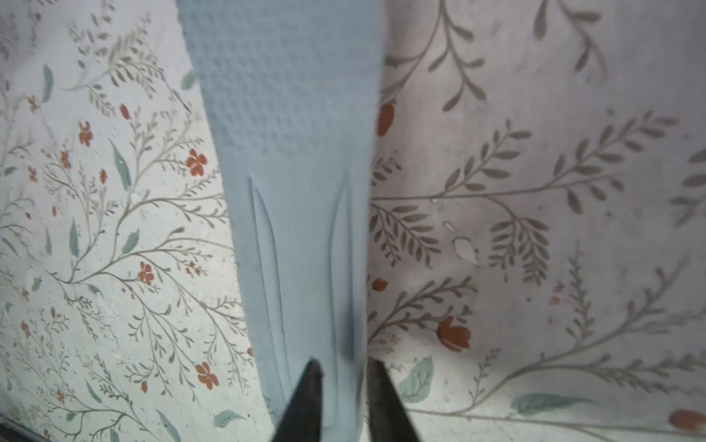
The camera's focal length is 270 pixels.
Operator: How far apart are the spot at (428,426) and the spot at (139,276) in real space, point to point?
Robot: About 19.4 centimeters.
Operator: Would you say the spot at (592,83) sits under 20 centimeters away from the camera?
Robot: Yep.
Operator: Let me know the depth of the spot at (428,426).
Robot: About 11.6 centimeters.
